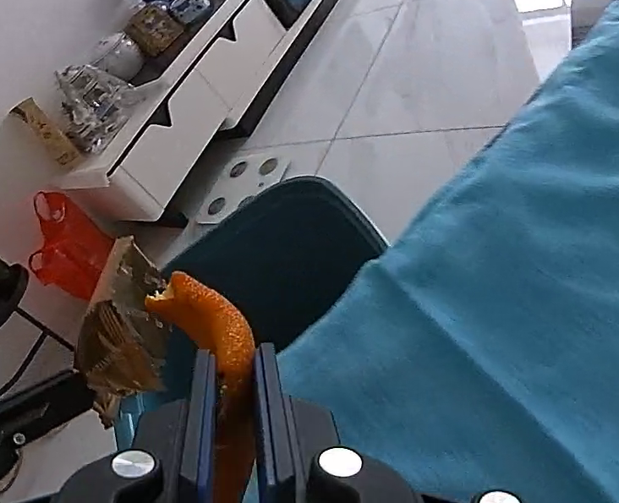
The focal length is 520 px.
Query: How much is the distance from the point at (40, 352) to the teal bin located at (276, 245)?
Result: Around 153.6 centimetres.
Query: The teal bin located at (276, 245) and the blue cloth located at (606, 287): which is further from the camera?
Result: The teal bin.
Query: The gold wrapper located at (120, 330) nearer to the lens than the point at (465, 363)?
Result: No.
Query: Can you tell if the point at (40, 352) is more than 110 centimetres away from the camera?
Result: Yes.
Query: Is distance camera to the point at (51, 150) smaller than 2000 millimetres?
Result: Yes.
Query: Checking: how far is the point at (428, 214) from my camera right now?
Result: Around 21.1 centimetres.
